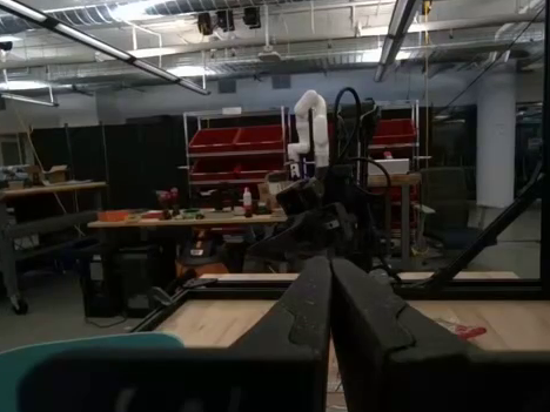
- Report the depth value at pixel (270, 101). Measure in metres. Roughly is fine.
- 5.02 metres
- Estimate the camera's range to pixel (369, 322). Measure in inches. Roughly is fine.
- 3 inches
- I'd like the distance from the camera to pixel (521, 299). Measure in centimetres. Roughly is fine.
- 70 centimetres
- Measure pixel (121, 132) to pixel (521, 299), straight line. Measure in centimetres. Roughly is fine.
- 413 centimetres
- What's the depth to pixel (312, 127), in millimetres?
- 2596 millimetres
